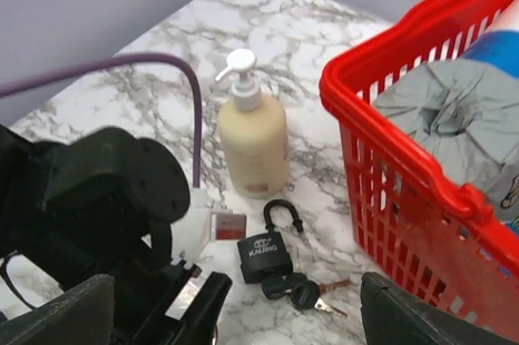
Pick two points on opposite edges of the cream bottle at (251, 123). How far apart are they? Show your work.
Real span ≈ 7.5 cm
Endpoints: (217, 126), (286, 121)
Span in the image = sqrt((286 - 217)^2 + (126 - 121)^2) = 69 px
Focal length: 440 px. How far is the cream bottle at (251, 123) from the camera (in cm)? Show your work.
Depth = focal length * real span / span in the image = 440 * 7.5 / 69 = 47.8 cm
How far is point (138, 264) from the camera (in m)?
0.314
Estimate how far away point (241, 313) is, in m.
0.482
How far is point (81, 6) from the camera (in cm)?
70.1
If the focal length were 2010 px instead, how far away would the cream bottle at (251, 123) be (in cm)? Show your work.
Depth = focal length * real span / span in the image = 2010 * 7.5 / 69 = 218.5 cm
